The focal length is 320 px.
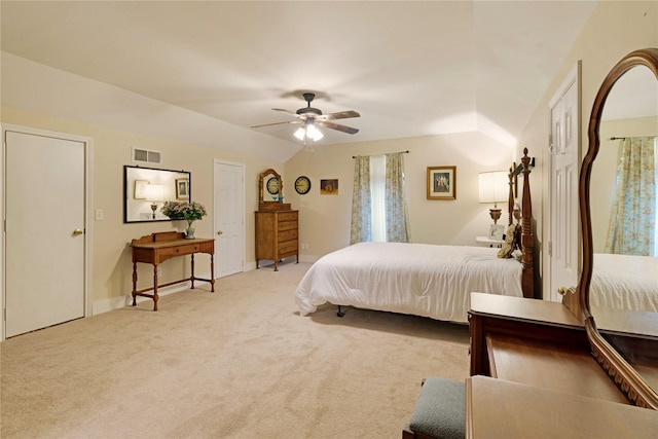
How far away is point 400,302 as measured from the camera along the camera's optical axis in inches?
122

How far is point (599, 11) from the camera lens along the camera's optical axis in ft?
4.77

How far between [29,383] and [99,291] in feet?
5.31

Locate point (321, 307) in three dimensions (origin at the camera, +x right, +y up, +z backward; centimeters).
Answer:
(-9, -106, -380)

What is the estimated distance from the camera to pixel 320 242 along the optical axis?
259 inches

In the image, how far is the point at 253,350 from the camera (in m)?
2.68

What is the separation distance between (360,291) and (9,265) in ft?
10.9

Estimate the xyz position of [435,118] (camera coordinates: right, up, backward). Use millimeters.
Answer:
(1528, 1447, -4555)

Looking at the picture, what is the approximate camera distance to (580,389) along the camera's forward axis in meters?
0.94

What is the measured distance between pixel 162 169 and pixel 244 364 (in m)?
3.06

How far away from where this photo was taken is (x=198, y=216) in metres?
4.43

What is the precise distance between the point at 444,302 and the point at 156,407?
94.0 inches

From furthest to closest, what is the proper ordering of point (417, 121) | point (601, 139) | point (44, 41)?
1. point (417, 121)
2. point (44, 41)
3. point (601, 139)

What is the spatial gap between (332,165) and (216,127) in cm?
244

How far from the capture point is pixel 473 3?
190 centimetres

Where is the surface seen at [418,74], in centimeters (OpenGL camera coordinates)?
(85, 137, -300)

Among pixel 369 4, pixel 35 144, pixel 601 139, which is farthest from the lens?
pixel 35 144

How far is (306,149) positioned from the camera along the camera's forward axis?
257 inches

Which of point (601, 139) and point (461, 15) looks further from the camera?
point (461, 15)

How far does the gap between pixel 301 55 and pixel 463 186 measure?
3794 mm

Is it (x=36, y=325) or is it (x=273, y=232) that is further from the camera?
(x=273, y=232)

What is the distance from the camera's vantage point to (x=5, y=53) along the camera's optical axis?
8.21ft

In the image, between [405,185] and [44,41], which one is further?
[405,185]
